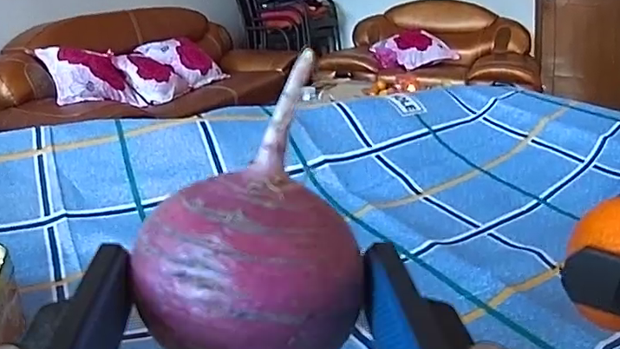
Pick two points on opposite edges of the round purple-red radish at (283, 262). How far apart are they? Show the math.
Actual span ≈ 4.4 cm
Edge pixels: (197, 182), (352, 327)
Span in the image = √((352 − 197)² + (327 − 182)²) = 212 px
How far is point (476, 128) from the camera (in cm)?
54.2
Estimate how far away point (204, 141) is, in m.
0.481
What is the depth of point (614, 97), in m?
3.578
